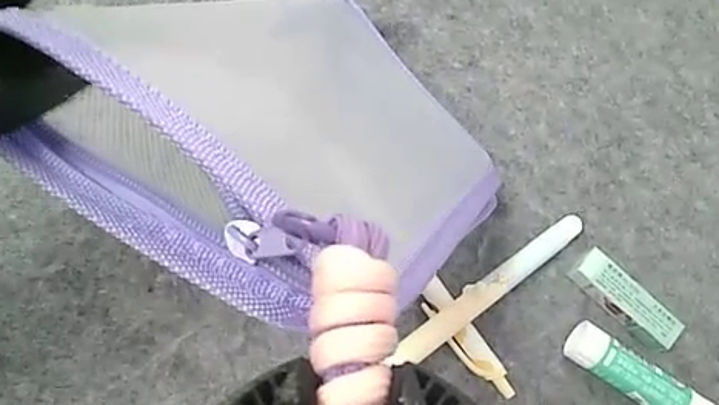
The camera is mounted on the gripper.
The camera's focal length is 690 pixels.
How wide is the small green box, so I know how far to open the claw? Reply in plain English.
19 mm wide.
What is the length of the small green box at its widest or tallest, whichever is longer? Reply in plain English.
It's about 60 mm long.
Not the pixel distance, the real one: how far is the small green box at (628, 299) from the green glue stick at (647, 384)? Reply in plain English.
Somewhere around 41 mm.
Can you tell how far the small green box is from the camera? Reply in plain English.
About 337 mm from the camera.
